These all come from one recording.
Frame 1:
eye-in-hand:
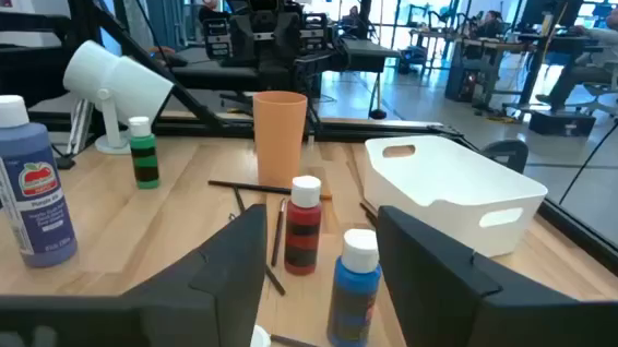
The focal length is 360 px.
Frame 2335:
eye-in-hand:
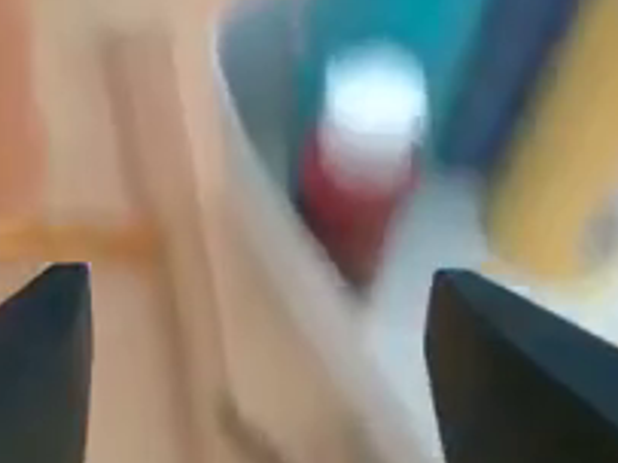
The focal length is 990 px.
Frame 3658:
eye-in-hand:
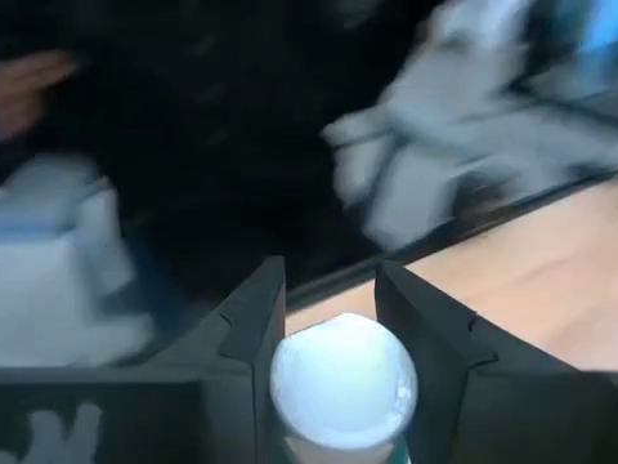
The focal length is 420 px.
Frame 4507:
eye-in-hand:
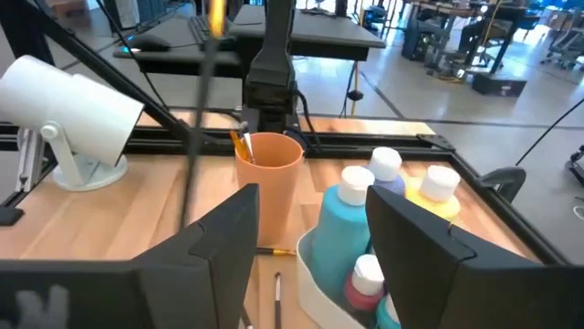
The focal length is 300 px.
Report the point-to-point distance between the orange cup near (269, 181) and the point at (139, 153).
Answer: About 330 millimetres apart.
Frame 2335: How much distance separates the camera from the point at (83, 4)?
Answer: Maybe 399 millimetres.
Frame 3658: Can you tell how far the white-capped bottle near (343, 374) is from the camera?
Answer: Around 75 millimetres.
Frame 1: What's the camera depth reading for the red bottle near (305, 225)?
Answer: The depth is 331 millimetres.
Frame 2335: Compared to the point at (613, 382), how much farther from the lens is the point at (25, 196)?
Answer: By about 266 millimetres.
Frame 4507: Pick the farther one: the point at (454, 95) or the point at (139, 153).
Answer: The point at (454, 95), it's more distant.
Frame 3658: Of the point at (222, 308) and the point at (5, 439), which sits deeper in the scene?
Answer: That's the point at (222, 308).
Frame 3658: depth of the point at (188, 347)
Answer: Around 64 millimetres.
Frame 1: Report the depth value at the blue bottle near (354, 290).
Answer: It's roughly 248 millimetres from the lens.
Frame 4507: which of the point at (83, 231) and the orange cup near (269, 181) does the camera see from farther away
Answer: It would be the point at (83, 231).
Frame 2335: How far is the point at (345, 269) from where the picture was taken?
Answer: Approximately 312 millimetres.
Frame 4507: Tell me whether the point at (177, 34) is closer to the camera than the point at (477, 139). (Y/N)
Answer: Y.
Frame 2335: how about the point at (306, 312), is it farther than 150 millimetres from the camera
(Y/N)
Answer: Y.
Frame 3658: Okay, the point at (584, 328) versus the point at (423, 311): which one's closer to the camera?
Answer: Going with the point at (423, 311).
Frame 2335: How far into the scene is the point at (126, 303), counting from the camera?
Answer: Somewhere near 332 millimetres.
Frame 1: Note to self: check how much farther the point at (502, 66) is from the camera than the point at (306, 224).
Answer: Close to 4278 millimetres.
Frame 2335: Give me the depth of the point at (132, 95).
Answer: Somewhere near 377 millimetres.
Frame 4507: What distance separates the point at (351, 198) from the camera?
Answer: 242 millimetres or so.
